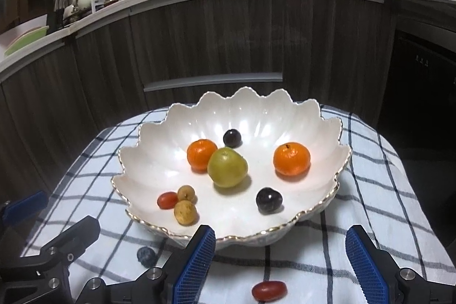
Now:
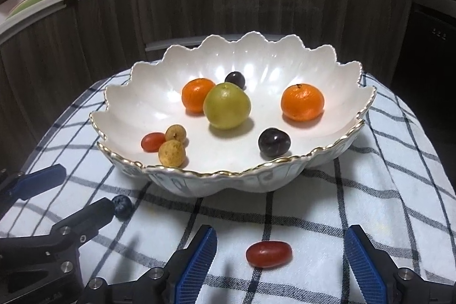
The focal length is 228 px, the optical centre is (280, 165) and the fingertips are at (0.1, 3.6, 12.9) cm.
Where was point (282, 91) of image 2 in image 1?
[273, 148]
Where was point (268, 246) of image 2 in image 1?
[268, 284]
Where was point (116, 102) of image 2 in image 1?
[130, 164]
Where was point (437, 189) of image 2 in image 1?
[411, 225]
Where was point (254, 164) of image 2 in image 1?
[253, 225]
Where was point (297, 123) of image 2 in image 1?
[287, 178]
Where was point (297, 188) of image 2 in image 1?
[289, 236]
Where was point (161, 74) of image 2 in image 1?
[166, 133]
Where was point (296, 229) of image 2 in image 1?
[290, 270]
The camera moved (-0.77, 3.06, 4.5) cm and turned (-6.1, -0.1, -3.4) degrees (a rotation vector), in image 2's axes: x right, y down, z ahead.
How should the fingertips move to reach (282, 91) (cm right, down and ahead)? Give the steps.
Same point in image 1: (273, 148)
Lens distortion: too large to triangulate
Estimated depth ≈ 28.7 cm
Right of the camera ≈ 0.2 cm
Down from the camera ≈ -9.7 cm
Offset = (right, down, depth) - fingertips = (0.2, -9.7, 28.7) - (0.1, 3.6, 12.9) = (0.1, -13.3, 15.8) cm
Between the fingers? no
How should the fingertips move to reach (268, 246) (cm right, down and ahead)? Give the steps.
Same point in image 1: (268, 284)
Lens distortion: too large to triangulate
Estimated depth ≈ 14.0 cm
Right of the camera ≈ -0.8 cm
Down from the camera ≈ 5.2 cm
Offset = (right, down, depth) - fingertips = (-0.8, 5.2, 14.0) - (0.1, 3.6, 12.9) = (-0.9, 1.6, 1.1) cm
Between the fingers? maybe
